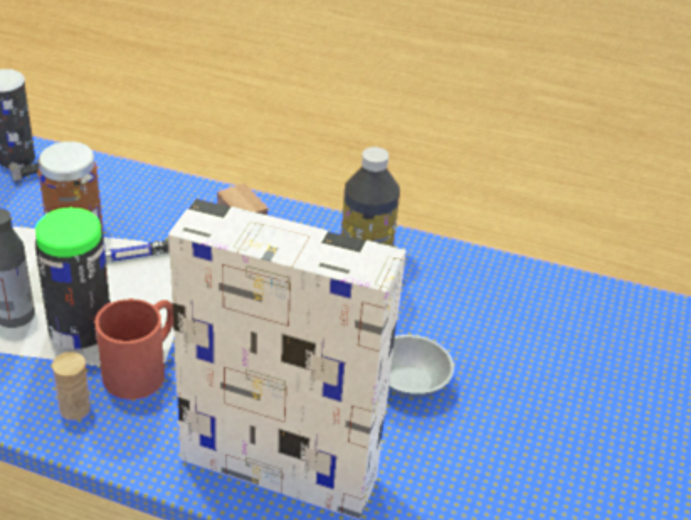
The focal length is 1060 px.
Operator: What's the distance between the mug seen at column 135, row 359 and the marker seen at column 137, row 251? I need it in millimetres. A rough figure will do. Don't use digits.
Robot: two hundred forty millimetres
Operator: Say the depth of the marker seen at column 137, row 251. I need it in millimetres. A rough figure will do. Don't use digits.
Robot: one thousand three hundred one millimetres
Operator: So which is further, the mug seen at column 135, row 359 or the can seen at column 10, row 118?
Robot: the can
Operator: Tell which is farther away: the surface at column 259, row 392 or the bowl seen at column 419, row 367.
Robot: the bowl seen at column 419, row 367
